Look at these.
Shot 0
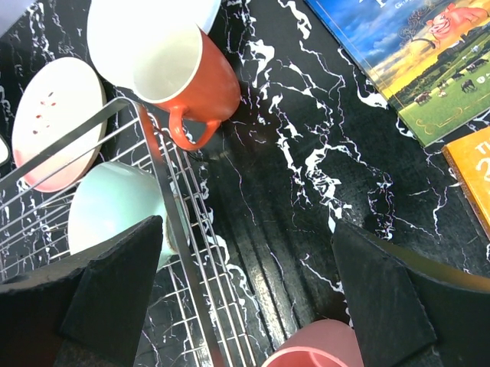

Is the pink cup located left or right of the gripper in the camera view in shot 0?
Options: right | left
right
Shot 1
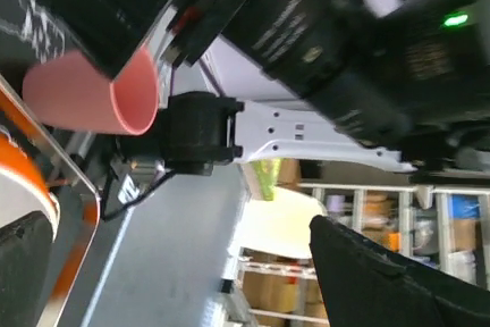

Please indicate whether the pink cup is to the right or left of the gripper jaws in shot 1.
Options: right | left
left
